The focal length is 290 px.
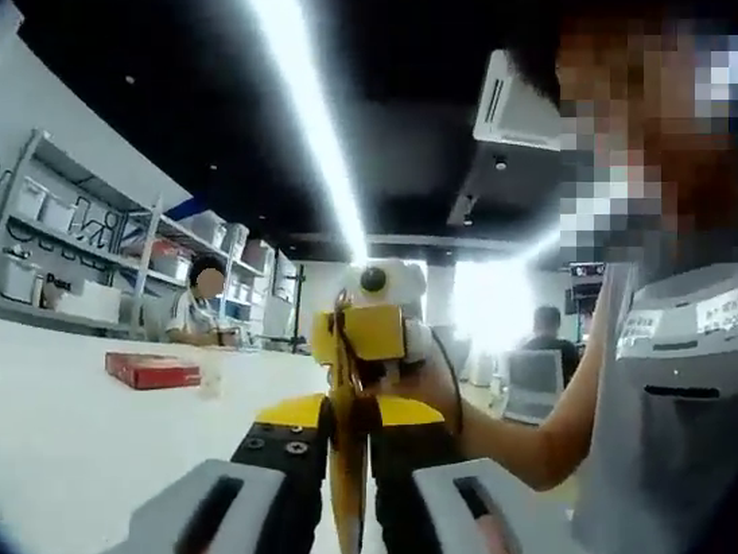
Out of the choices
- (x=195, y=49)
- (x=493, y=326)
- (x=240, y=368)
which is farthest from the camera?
(x=493, y=326)

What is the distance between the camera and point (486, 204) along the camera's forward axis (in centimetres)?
345.3

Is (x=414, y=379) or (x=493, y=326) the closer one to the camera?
(x=414, y=379)

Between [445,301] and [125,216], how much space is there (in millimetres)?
4719

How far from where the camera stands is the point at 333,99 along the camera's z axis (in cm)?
204.1

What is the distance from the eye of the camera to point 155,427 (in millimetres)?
307

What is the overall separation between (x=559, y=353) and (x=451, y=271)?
3.604 metres

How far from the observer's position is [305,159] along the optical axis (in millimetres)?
2946

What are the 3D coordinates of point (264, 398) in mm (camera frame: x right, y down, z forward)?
(-262, 310, 648)

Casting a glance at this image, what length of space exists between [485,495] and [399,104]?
249.9 cm

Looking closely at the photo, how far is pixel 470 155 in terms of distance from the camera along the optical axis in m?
2.591

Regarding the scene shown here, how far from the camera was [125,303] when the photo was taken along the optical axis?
1.865 m

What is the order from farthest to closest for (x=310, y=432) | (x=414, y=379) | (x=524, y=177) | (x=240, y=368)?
(x=524, y=177) > (x=240, y=368) > (x=414, y=379) > (x=310, y=432)

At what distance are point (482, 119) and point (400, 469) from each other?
2193 millimetres

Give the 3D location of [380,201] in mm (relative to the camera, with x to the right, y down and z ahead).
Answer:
(154, -998, 3714)

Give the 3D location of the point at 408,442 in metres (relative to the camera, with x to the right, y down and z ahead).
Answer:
(0.012, 0.049, 0.074)

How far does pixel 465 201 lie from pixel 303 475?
12.378 feet

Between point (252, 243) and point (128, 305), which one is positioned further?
point (252, 243)

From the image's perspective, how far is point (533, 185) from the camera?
2.870m

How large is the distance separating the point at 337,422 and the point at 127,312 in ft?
9.205

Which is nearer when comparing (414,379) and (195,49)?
(414,379)

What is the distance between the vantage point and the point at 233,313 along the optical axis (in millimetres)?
3940

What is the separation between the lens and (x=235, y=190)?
3.585 meters
